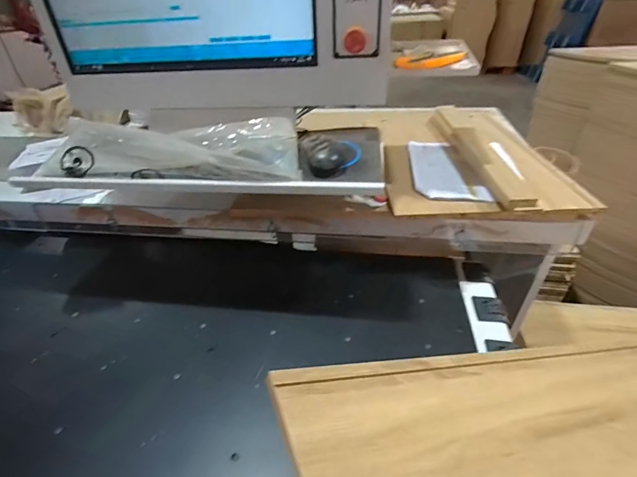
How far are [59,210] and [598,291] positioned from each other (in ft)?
6.806

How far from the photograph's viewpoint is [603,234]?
1.651 metres

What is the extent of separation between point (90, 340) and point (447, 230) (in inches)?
26.28

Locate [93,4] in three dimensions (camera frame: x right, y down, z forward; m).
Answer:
(-0.480, -0.498, 0.769)

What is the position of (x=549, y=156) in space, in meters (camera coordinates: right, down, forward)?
(0.535, -0.190, 0.867)

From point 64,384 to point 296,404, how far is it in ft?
1.356

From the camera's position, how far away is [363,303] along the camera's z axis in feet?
2.241

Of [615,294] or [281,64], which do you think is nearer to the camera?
[281,64]

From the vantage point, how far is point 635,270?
1594mm

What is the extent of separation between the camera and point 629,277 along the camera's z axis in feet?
5.283

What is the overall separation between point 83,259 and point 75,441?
41.0 cm

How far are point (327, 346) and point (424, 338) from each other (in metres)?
0.161

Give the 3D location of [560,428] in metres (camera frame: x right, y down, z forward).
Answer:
(0.280, 0.222, 0.428)

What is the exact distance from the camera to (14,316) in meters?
0.662

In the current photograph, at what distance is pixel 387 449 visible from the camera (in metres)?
0.340

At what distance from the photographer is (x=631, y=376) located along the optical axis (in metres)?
0.566

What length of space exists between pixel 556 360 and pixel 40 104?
1.462m

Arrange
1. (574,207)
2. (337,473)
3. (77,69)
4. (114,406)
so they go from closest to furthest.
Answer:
(337,473) < (114,406) < (574,207) < (77,69)

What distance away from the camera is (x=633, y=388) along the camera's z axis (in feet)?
1.772

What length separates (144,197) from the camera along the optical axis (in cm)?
88.4

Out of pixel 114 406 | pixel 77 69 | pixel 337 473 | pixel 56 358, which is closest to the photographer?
pixel 337 473

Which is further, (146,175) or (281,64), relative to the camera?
(281,64)
